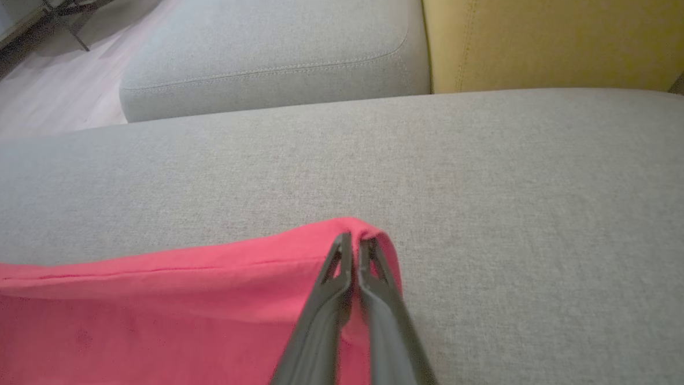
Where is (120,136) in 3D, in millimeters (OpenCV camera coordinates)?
(-263, -67, 349)

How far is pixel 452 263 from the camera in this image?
0.176 metres

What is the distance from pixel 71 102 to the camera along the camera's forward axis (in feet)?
4.223

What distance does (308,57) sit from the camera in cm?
44.9

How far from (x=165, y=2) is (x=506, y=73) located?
7.337 feet

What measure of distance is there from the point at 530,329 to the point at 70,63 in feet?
7.356

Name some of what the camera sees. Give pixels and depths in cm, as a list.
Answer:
- garment [155, 317]: 18.1 cm

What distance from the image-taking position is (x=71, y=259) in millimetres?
232

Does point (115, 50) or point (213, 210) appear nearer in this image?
point (213, 210)

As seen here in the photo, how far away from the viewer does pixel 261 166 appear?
261mm

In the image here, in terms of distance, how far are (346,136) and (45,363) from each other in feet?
0.929

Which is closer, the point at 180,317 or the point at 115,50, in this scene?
the point at 180,317

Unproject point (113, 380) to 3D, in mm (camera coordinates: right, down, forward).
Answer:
(-143, 117, 167)

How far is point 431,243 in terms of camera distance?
0.613ft

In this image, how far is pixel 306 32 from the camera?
46.8 centimetres

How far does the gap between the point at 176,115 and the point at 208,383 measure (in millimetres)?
478

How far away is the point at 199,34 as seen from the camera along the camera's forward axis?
520 millimetres

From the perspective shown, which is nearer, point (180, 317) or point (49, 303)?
point (180, 317)
